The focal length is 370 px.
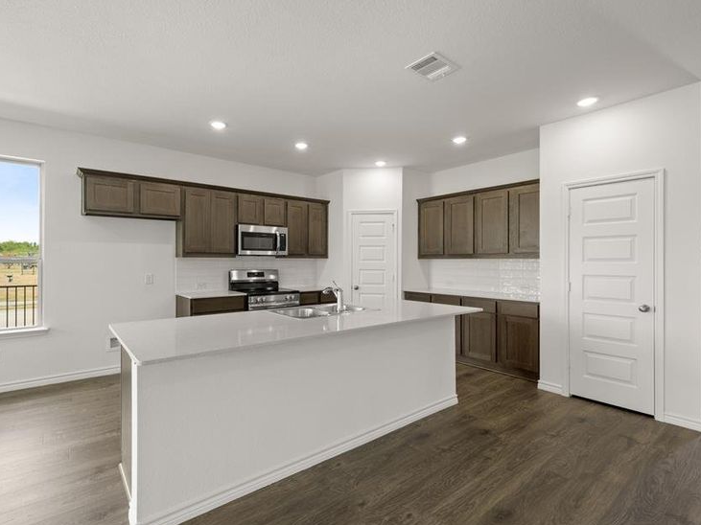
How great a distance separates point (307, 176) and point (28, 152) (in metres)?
3.65

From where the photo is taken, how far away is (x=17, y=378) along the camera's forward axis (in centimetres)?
357

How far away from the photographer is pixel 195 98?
3126 mm

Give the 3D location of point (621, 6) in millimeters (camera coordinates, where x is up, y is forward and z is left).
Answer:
(1421, 2167, -1489)

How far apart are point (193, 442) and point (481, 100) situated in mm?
3374

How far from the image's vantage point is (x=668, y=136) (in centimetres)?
323

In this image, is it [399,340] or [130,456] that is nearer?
[130,456]

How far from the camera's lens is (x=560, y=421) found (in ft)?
10.7

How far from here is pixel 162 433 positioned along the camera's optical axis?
186 cm

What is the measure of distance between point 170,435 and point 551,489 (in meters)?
2.21

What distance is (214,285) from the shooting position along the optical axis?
16.6 ft

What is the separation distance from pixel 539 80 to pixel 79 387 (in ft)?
16.7

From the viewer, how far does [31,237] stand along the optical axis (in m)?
3.73

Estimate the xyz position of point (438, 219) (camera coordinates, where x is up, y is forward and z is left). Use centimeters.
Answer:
(63, 558, -126)

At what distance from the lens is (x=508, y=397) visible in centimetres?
380

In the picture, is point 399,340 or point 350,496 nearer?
point 350,496

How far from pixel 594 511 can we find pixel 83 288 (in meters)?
4.79

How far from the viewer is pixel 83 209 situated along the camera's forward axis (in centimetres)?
387

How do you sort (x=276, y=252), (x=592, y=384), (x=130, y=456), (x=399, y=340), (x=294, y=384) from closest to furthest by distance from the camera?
(x=130, y=456)
(x=294, y=384)
(x=399, y=340)
(x=592, y=384)
(x=276, y=252)

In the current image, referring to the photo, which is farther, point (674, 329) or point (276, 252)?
point (276, 252)

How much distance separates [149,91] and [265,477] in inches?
120

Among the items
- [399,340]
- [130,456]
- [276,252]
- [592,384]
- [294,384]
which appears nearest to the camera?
[130,456]

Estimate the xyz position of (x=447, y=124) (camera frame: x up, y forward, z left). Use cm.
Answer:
(143, 390, -98)
